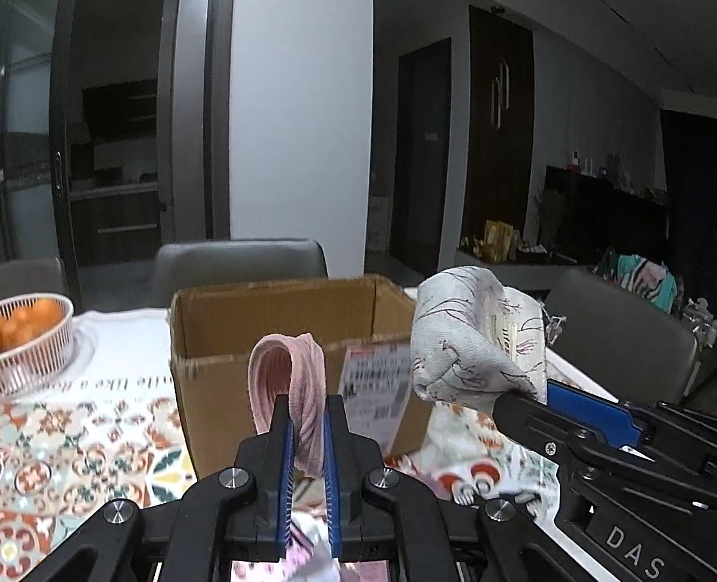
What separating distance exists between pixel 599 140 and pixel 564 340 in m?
3.405

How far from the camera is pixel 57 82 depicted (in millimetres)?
987

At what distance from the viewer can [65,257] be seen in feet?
4.139

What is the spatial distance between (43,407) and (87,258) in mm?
3180

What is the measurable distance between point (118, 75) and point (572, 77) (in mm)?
4054

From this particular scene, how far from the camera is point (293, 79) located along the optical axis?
129.7 cm

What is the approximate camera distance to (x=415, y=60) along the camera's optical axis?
2.960m

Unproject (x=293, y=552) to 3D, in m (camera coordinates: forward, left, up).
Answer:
(0.222, 0.041, -0.190)

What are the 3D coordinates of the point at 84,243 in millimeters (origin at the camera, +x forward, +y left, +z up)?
(2706, 2433, 467)

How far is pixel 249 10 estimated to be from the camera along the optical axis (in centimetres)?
112.9

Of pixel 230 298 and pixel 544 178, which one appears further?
pixel 544 178

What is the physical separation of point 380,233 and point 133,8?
131.50 inches

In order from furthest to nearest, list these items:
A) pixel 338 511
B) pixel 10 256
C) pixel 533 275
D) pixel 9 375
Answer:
pixel 533 275 → pixel 10 256 → pixel 9 375 → pixel 338 511

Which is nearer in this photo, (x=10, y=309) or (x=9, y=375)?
(x=9, y=375)

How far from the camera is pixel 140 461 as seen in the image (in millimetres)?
307

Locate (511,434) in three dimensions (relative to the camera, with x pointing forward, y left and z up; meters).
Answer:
(0.133, -0.062, -0.055)

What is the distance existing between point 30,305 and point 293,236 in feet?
3.657

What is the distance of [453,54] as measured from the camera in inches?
96.73

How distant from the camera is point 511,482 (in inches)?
13.12

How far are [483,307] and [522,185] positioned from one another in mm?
3010

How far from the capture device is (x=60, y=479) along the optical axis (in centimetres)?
25.2

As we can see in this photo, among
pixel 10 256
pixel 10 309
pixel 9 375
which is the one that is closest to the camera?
pixel 9 375

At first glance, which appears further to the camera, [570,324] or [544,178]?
[544,178]
